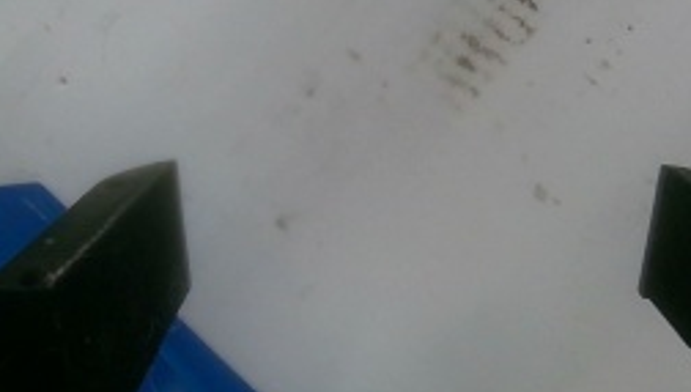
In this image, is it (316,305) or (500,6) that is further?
(316,305)

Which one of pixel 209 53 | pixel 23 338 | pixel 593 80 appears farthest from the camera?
pixel 209 53

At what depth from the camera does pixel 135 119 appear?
349mm

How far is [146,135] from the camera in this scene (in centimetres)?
34.9

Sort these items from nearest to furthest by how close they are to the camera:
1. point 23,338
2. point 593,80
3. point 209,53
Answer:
1. point 23,338
2. point 593,80
3. point 209,53

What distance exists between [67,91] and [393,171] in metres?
0.199

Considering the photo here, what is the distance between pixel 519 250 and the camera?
1.069ft

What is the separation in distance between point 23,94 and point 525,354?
330 mm

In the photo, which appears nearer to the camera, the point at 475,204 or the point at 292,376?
the point at 475,204

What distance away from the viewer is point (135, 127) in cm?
34.9

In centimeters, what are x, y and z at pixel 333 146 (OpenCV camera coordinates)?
(-0.7, -2.8, 33.4)

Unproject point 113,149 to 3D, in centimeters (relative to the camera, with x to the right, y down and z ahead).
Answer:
(-13.6, -2.8, 35.3)

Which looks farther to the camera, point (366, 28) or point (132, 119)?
point (132, 119)

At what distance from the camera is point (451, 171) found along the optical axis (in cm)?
32.6

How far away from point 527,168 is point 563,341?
0.098 meters

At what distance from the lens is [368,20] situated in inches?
12.71

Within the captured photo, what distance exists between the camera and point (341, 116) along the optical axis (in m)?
0.331

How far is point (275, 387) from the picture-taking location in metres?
0.355

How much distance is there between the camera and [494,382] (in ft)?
1.104

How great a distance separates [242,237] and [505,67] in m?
0.175

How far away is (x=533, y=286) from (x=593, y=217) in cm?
4.9

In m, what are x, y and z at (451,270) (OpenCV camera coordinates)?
(0.059, 0.041, 0.332)

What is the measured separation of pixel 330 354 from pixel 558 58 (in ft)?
0.682
